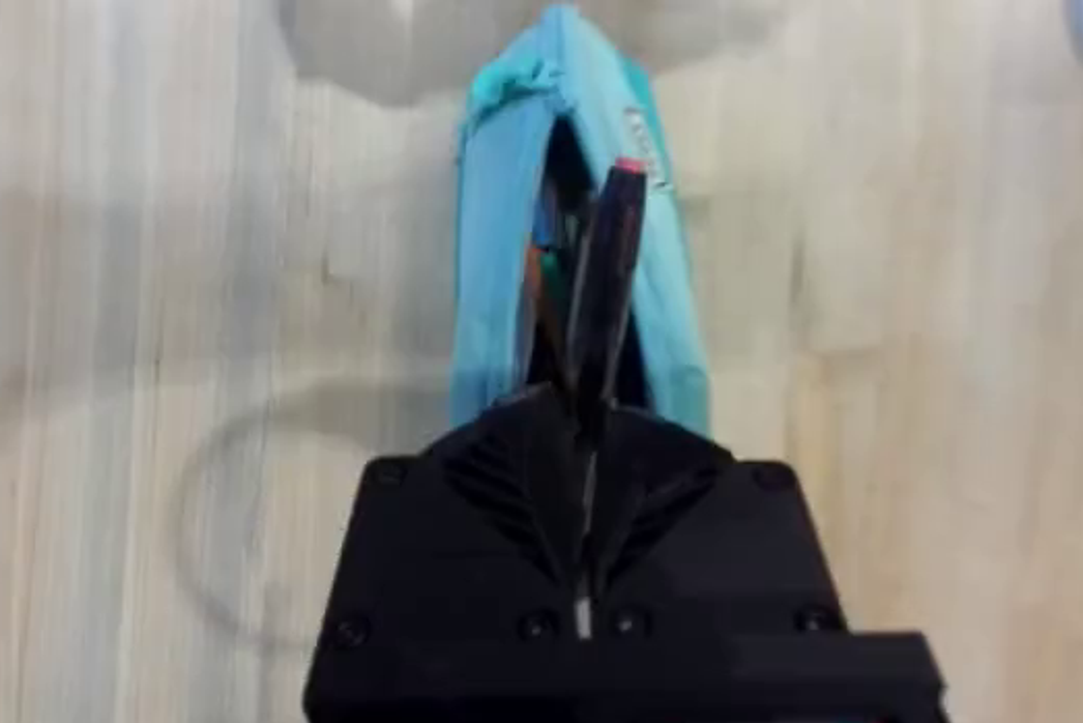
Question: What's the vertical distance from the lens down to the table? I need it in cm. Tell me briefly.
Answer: The camera is at 33.3cm.

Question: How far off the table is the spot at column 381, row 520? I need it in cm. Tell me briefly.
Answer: It's 20.9cm up.

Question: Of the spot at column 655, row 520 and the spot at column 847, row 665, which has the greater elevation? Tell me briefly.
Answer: The spot at column 847, row 665 is higher.

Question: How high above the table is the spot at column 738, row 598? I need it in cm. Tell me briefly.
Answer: Its height is 23.6cm.

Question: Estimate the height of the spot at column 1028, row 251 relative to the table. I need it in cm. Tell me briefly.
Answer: Its height is 0.0cm.

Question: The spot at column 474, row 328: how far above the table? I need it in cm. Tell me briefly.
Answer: Its height is 8.2cm.

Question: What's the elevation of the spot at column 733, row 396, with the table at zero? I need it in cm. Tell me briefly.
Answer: It's 0.0cm up.

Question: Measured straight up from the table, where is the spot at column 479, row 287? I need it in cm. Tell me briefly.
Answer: Its height is 8.1cm.

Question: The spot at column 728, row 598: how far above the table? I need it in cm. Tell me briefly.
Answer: It's 23.6cm up.

